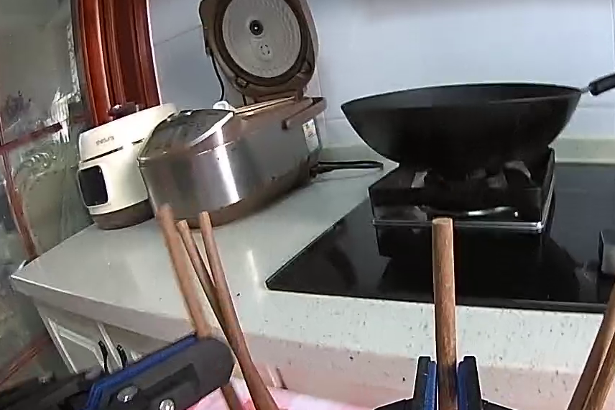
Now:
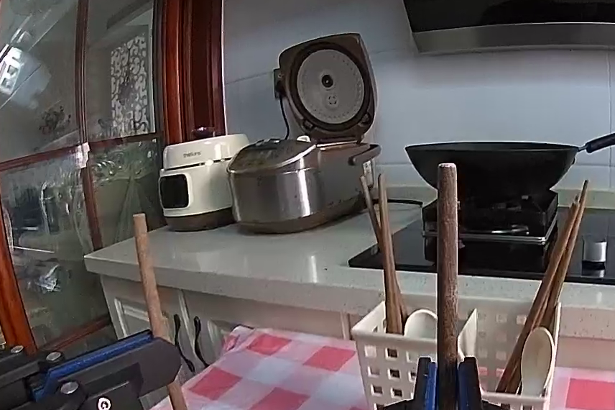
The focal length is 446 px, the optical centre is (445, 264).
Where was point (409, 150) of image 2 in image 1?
[348, 109]
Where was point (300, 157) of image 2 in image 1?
[217, 130]
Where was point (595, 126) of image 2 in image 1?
[596, 57]
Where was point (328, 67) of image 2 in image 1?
[256, 11]
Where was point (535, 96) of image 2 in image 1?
[517, 23]
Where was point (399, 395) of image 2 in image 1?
out of view
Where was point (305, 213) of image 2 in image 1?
[233, 200]
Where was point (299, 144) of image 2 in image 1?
[215, 114]
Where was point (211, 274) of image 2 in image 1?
[115, 303]
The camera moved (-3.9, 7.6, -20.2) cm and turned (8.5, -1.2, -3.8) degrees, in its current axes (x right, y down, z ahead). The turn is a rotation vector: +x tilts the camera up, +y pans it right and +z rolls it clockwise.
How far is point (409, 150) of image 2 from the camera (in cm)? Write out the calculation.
In image 1: (348, 109)
Lens distortion: too large to triangulate
Depth by eye ~ 75.0 cm
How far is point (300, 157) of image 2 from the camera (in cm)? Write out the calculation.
In image 1: (217, 130)
Lens distortion: too large to triangulate
Depth by eye ~ 82.1 cm
